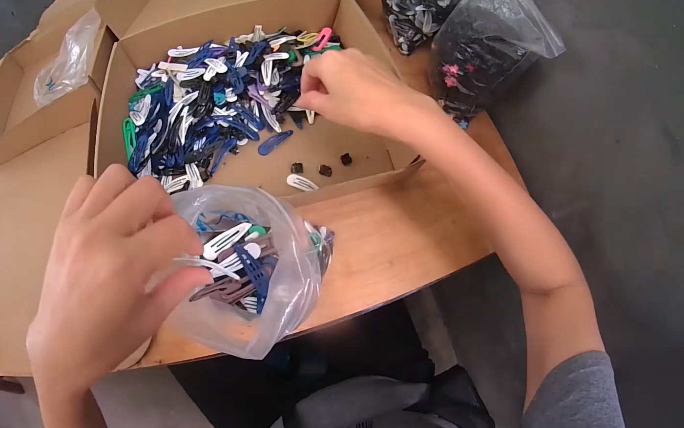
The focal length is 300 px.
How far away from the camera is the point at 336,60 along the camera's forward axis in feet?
0.703

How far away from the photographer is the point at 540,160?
1.136 ft

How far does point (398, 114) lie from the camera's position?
0.201m

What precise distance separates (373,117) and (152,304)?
0.186 meters

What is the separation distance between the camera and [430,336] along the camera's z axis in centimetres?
76.3

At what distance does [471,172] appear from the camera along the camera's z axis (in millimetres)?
202

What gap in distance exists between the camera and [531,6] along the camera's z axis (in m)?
0.208

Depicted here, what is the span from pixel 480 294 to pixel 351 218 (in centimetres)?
43.0

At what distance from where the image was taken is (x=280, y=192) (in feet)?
1.030

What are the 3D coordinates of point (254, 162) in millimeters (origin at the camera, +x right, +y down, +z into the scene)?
(-96, -57, 319)

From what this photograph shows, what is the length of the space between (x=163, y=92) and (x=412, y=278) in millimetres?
363

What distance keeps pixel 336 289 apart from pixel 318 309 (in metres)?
0.028

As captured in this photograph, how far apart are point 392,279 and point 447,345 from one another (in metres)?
0.606

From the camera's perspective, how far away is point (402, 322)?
1.412 feet

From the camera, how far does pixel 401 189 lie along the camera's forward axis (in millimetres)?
339

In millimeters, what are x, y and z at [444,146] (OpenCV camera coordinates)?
(73, -47, 199)

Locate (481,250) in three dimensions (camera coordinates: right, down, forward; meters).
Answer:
(0.166, 0.044, 0.328)

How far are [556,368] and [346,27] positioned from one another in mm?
451
